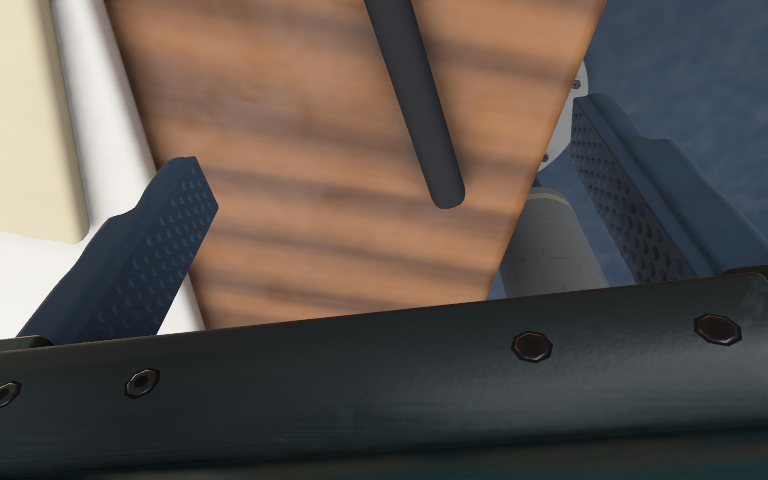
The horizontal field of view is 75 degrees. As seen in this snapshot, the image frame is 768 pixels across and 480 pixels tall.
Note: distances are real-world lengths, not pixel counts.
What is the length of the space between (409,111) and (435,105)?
0.013 m

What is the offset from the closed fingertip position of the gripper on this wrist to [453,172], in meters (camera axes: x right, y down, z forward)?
(0.039, -0.012, 0.121)

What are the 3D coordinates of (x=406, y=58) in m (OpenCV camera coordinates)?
(0.010, -0.085, 0.232)

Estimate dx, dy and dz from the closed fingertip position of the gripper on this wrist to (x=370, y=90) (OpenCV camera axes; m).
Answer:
(-0.006, -0.054, 0.112)

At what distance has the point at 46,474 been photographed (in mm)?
60

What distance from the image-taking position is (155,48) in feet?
0.826

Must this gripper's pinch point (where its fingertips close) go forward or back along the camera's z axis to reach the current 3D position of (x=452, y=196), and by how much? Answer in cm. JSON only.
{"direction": "forward", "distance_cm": 12.9}

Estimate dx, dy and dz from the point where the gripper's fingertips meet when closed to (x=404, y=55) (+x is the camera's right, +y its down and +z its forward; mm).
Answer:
(10, -61, 81)

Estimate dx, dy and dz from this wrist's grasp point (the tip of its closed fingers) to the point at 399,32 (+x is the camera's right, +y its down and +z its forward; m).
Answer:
(0.008, -0.069, 0.074)

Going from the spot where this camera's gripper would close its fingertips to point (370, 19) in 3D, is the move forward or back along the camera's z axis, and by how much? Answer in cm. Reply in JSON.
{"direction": "forward", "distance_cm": 7.8}

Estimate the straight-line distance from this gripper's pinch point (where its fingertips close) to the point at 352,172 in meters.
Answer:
0.146

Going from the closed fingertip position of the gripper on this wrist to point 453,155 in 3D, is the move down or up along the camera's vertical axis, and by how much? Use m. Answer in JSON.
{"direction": "up", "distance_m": 0.021}

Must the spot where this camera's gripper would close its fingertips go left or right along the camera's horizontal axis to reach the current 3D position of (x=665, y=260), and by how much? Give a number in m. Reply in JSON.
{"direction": "right", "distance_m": 0.052}

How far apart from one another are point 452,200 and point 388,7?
0.354ft

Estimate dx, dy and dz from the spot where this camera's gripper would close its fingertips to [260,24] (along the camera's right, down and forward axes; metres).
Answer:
(-0.059, -0.080, 0.093)

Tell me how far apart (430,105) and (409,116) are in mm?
12

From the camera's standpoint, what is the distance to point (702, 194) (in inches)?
3.74

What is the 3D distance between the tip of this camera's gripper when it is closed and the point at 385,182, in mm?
148

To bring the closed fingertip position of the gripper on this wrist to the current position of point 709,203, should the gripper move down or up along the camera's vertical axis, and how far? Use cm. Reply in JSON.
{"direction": "down", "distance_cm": 1.8}

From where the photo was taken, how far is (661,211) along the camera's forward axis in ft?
0.308
